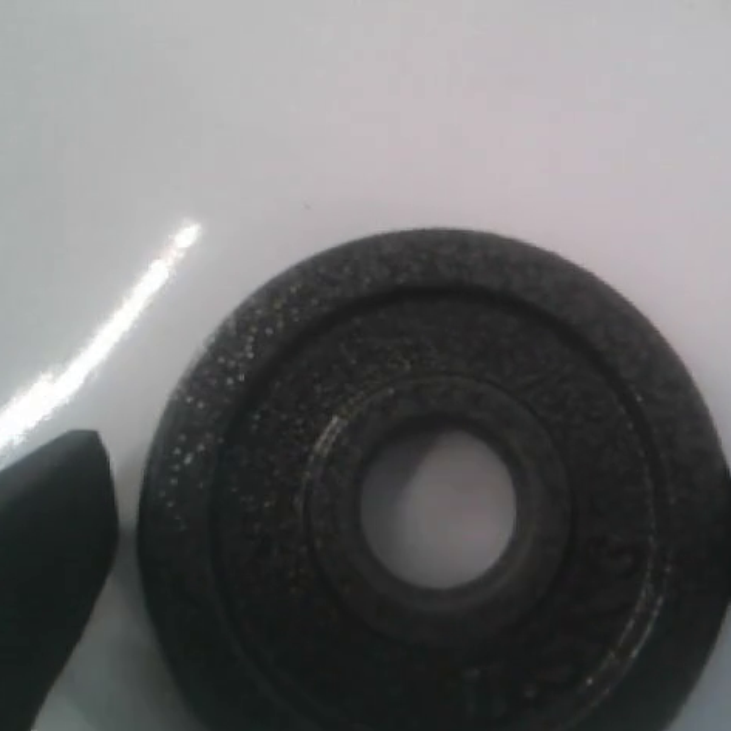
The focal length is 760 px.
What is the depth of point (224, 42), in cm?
14.5
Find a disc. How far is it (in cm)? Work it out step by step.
Pixel: (397, 333)
Edges: (144, 486), (725, 486)
Size in the image = 725 - 144 = 581 px
Physical size ≈ 7.9 cm
Depth = focal length · physical size / size in the image = 760 · 7.9 / 581 = 10.3 cm
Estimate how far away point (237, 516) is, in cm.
10.3
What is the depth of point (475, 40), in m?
0.146
